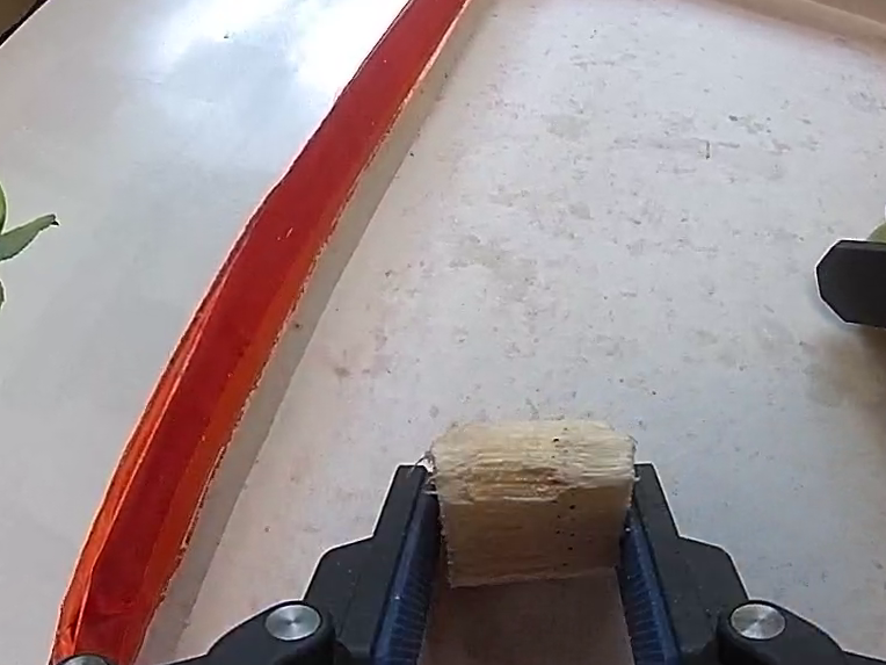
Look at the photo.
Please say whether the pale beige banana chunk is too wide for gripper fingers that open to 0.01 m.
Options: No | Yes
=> Yes
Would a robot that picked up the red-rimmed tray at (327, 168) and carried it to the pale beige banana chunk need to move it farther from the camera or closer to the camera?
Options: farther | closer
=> closer
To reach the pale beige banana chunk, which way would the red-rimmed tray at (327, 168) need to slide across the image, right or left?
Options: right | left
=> right
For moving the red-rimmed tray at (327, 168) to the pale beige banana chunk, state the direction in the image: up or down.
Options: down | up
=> down
